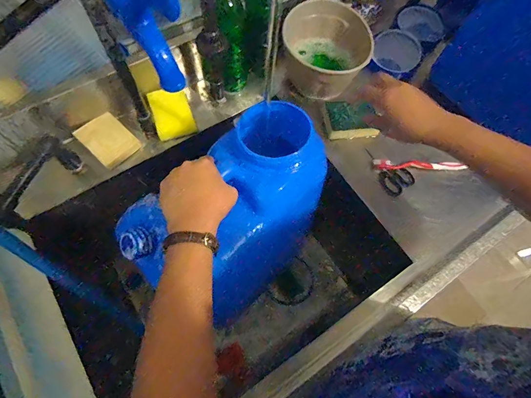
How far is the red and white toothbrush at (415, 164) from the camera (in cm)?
59.5
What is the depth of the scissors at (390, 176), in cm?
60.0
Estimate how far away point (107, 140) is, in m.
0.556
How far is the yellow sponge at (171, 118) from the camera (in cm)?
59.6
